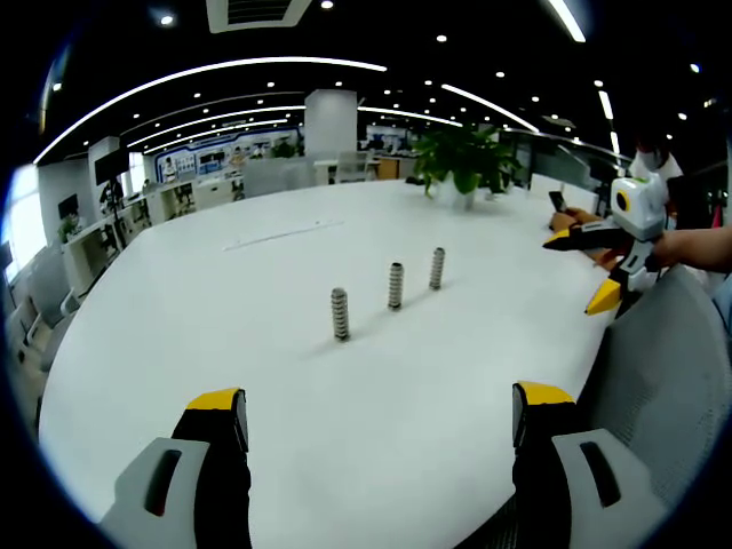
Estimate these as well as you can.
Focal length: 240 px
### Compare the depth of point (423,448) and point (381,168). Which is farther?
Point (381,168) is further away.

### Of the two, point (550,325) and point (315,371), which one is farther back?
The farther one is point (550,325).

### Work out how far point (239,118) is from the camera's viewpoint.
I'd estimate 16.2 feet.

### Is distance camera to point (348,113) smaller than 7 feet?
No

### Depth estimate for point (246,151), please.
The camera is 17.2 feet from point (246,151).

